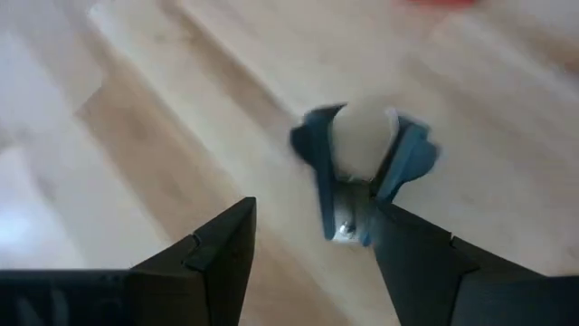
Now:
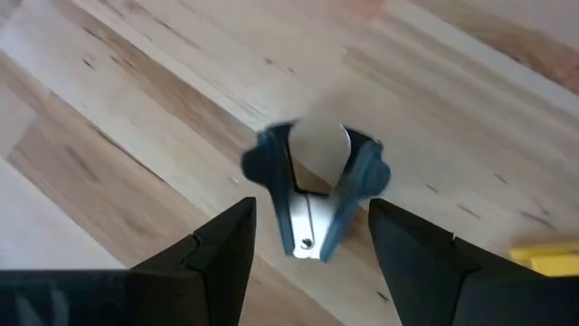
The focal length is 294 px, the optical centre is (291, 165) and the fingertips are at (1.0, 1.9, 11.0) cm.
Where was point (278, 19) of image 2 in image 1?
[340, 20]
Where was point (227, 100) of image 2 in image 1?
[280, 88]
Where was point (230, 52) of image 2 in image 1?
[289, 45]
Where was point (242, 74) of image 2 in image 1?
[297, 66]
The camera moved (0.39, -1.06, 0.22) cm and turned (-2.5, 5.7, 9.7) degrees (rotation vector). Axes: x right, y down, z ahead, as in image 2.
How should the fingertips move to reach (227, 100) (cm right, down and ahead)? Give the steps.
Match in image 1: (280, 88)
Lens distortion: small
Without the rotation = (280, 88) rotated by (2.5, -5.7, -9.7) degrees = (236, 79)
Parallax in y = 79 - 100 = -21 px
Pixels from centre = 79 - 165 = -86 px
Depth = (focal length × move down - pixels from centre × move ahead) / parallax = (294 × (-1.06) - (-86) × 0.22) / (-21) = (-311.64 - (-18.92)) / (-21) = -292.72 / (-21) = 13.9 cm
Right of the camera = (x - centre x) × depth / focal length = (227 - 291) × 13.9 / 294 = -3.0 cm
Down from the camera = (y - centre y) × depth / focal length = (100 - 165) × 13.9 / 294 = -3.1 cm
From the fingertips = (right, down, depth) - fingertips = (-3.0, -3.1, 13.9) - (1.0, 1.9, 11.0) = (-4.0, -5.0, 2.9) cm
Would closing now pinch that exact spot? no
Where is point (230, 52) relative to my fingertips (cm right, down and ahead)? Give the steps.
Match in image 1: (289, 45)
Lens distortion: small
Without the rotation = (289, 45) rotated by (2.5, -5.7, -9.7) degrees = (238, 33)
Parallax in y = 33 - 52 = -19 px
Pixels from centre = 33 - 165 = -132 px
Depth = (focal length × move down - pixels from centre × move ahead) / parallax = (294 × (-1.06) - (-132) × 0.22) / (-19) = (-311.64 - (-29.04)) / (-19) = -282.6 / (-19) = 14.9 cm
Right of the camera = (x - centre x) × depth / focal length = (230 - 291) × 14.9 / 294 = -3.1 cm
Down from the camera = (y - centre y) × depth / focal length = (52 - 165) × 14.9 / 294 = -5.7 cm
From the fingertips = (right, down, depth) - fingertips = (-3.1, -5.7, 14.9) - (1.0, 1.9, 11.0) = (-4.1, -7.6, 3.9) cm
Would closing now pinch that exact spot? no
